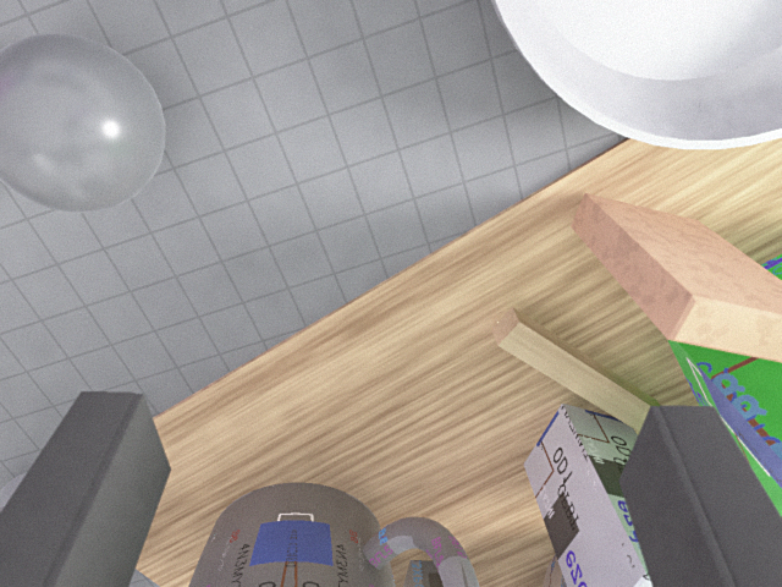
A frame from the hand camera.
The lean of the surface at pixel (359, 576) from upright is 5 degrees.
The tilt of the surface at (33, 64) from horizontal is 50 degrees.
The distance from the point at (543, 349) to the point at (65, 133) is 14.2 cm.
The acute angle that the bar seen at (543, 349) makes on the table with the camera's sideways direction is 36 degrees.
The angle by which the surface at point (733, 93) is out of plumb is 40 degrees.
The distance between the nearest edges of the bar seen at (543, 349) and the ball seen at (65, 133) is 11.0 cm.
